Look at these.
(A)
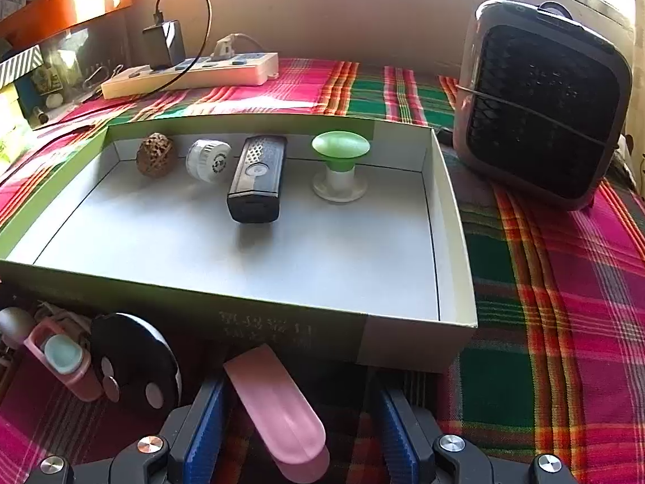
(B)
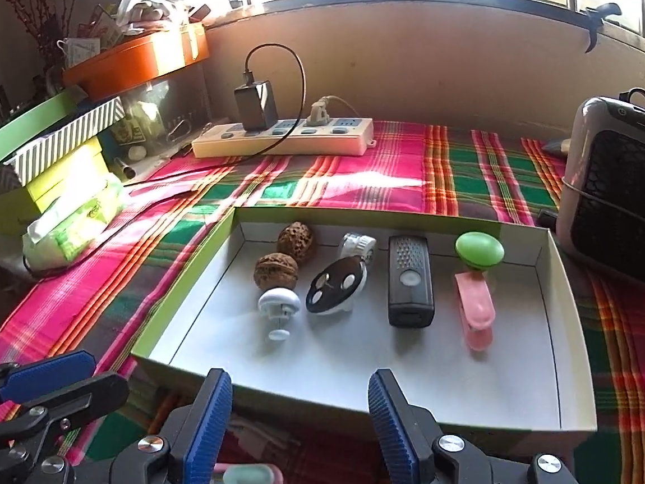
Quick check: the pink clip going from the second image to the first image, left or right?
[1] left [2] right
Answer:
1
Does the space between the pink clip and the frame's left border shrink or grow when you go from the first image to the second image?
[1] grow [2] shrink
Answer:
1
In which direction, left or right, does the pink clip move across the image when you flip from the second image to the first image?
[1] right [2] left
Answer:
2
